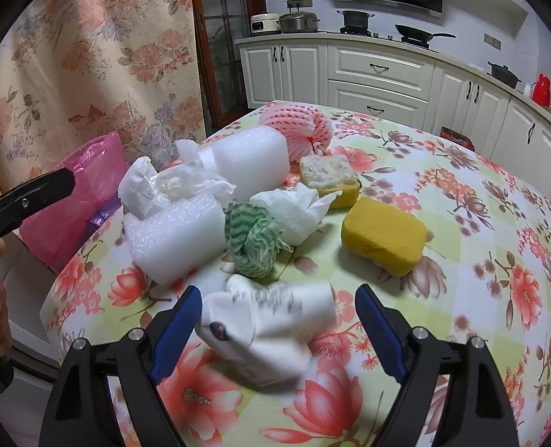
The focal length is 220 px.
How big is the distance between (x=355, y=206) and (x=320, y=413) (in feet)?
0.52

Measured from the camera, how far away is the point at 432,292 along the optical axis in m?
0.15

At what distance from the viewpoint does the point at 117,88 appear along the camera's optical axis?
0.33m

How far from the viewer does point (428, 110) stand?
109.5 cm

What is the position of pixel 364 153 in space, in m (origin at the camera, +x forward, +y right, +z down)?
(0.288, 0.125, -0.099)

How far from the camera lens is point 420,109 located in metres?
1.13

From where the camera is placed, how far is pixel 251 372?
0.11 m

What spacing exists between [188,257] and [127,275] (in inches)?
3.47

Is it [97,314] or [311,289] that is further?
[97,314]

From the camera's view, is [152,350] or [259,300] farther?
[259,300]

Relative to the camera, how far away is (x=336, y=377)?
119 mm

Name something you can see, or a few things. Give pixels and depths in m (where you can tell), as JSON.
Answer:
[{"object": "tissue", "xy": [298, 212], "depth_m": 0.166}, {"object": "floral table", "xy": [479, 281]}, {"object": "green cloth", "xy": [252, 242], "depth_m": 0.123}, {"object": "worn sponge", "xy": [328, 174], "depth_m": 0.209}, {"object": "pink fruit net", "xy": [298, 129]}, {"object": "yellow sponge", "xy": [383, 238], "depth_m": 0.151}]

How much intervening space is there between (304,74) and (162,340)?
5.858ft

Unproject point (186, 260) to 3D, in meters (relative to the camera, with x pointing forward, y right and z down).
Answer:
(0.170, -0.072, 0.029)

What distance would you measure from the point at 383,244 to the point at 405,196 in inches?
4.44

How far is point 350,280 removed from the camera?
0.17 m

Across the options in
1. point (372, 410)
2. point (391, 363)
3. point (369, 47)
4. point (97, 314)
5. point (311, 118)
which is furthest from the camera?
point (369, 47)

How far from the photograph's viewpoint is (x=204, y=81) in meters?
1.55
